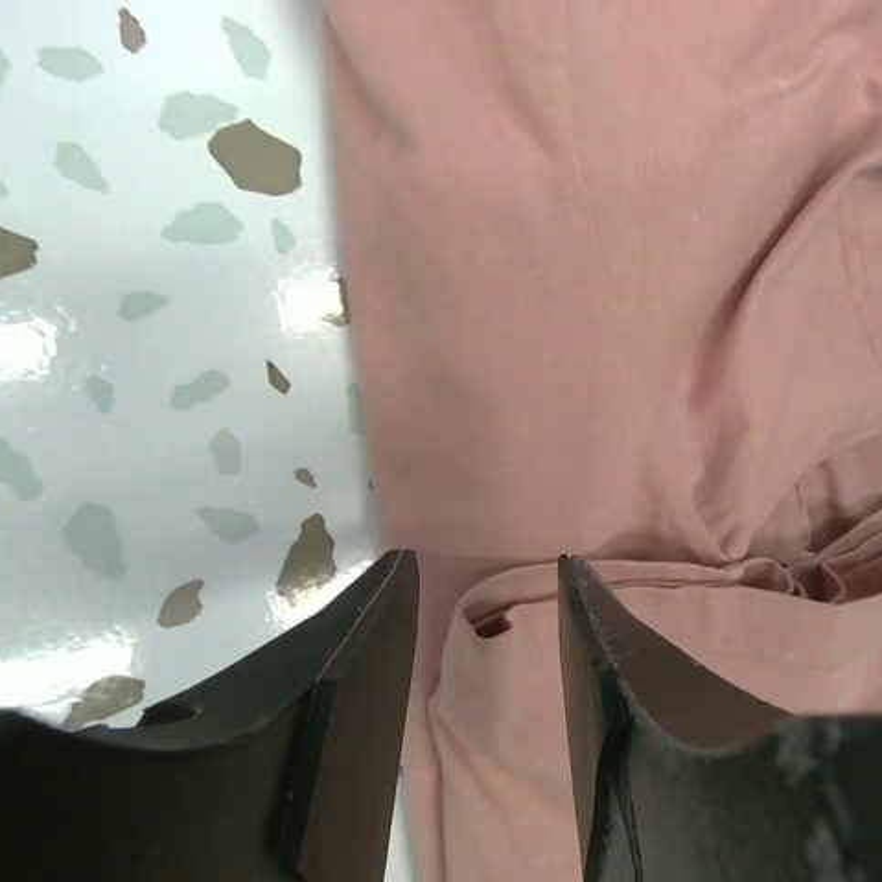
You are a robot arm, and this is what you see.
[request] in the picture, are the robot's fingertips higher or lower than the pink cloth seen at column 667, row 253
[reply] lower
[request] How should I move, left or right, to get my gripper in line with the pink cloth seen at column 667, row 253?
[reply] right
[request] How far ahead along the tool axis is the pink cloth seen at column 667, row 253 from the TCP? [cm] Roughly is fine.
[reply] 10
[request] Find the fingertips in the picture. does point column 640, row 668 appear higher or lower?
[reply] lower
